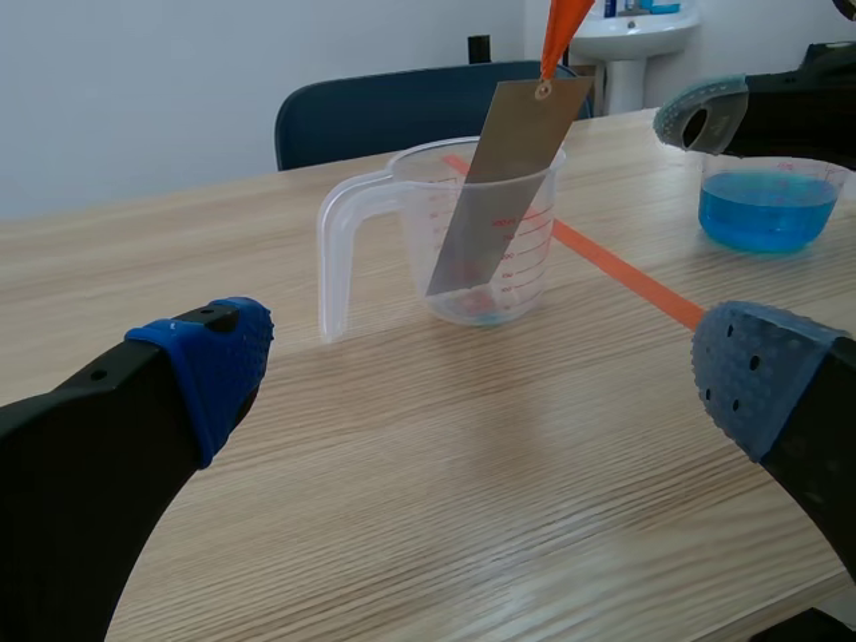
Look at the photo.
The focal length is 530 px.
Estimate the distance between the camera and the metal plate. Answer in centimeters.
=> 22 centimetres
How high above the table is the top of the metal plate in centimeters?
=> 13 centimetres
